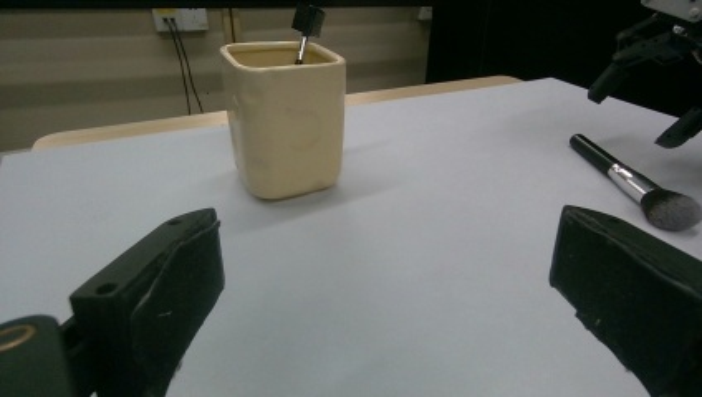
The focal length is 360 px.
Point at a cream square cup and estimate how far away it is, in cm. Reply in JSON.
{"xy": [283, 95], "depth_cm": 24.7}
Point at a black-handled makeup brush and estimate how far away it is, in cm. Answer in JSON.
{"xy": [671, 210], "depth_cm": 28.7}
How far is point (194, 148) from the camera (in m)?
0.37
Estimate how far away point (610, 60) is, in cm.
100.1
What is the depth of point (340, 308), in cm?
21.2
